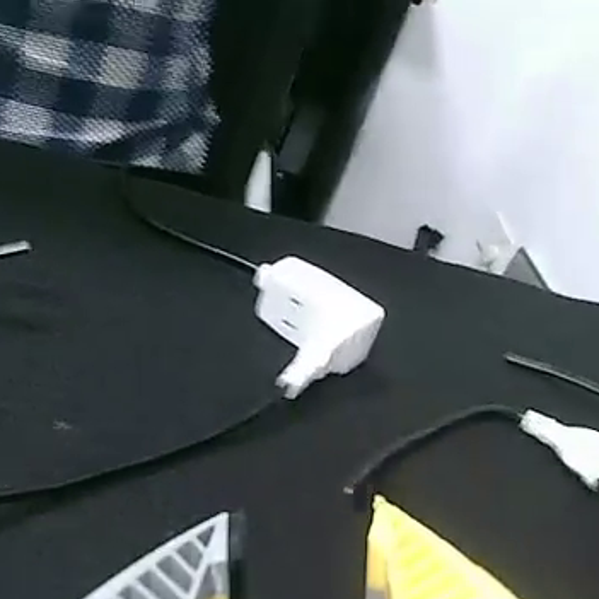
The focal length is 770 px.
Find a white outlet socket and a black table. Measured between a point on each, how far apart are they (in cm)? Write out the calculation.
White outlet socket: at (318, 316), depth ≈ 31.1 cm
Black table: at (11, 367), depth ≈ 26.2 cm
Gap across the image ≈ 10.9 cm
Depth gap = 31.1 − 26.2 = 4.9 cm
Distance = √(gap across the image² + depth gap²) = √(10.9² + 4.9²) = 12.0 cm
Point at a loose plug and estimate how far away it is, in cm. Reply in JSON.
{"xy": [581, 451], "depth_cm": 31.8}
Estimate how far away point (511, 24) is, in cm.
145.0
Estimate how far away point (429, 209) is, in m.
1.67
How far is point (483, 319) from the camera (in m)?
0.40
